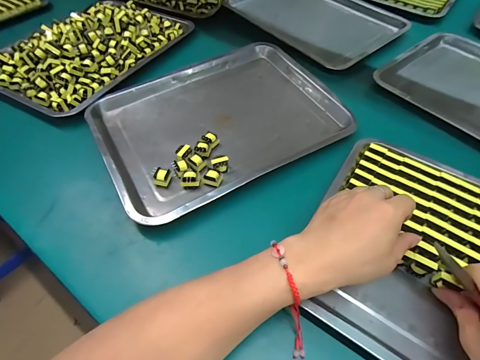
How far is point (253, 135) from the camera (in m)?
0.439
